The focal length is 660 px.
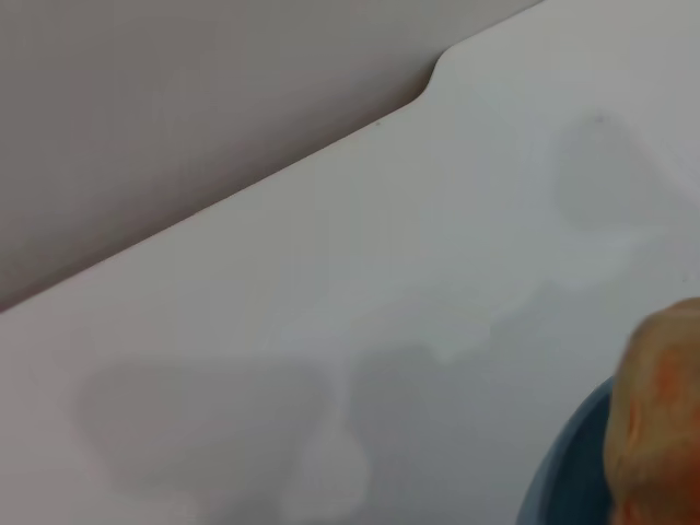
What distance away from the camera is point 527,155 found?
0.400 m

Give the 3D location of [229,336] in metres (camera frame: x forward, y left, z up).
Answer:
(0.315, 0.054, -0.034)

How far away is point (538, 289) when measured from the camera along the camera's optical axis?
349mm

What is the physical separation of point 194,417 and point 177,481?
2.8cm

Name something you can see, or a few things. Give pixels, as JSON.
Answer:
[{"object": "bread", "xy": [656, 416]}]

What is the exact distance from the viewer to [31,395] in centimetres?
29.0

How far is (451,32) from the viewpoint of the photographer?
1.404 feet

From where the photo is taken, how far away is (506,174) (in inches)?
15.36

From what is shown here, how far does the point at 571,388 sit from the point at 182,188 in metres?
0.225

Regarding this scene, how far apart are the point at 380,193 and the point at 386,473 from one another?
155 mm

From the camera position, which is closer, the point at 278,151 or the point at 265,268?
the point at 265,268

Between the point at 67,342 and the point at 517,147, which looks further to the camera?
the point at 517,147

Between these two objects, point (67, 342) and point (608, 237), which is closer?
point (67, 342)

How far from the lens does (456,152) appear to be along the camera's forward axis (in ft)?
1.295

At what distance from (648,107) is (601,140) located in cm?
5.0

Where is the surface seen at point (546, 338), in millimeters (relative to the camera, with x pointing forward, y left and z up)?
(334, -101, -36)

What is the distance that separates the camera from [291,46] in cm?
33.9

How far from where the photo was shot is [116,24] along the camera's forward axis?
0.866 ft
